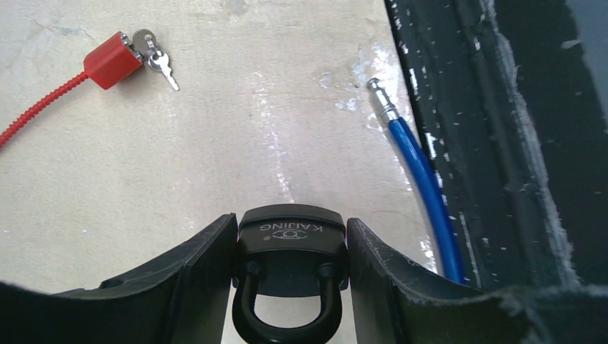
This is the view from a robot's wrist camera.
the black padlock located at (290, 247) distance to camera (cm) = 13.0
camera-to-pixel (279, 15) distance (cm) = 22.2
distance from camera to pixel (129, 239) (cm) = 21.1
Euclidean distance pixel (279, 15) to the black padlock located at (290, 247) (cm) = 17.3
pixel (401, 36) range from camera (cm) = 21.3
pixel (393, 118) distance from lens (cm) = 20.1
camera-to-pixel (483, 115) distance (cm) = 20.2
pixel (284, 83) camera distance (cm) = 21.6
